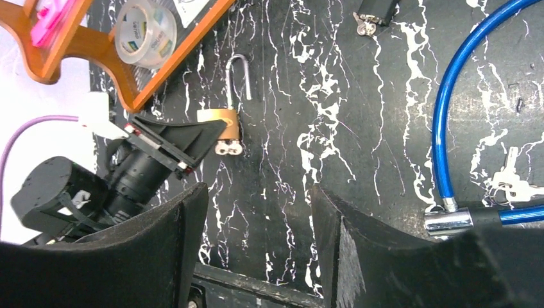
[request] Suppose the tape roll gets bumped leftward in the photo. Does that move it toward the centre?
Options: yes | no
[reply] no
[request] Suppose two copies of the tape roll slid sideways at the same speed in opposite directions. Which way, left or right, is the one that exits the photo last going?
Options: right | left
[reply] right
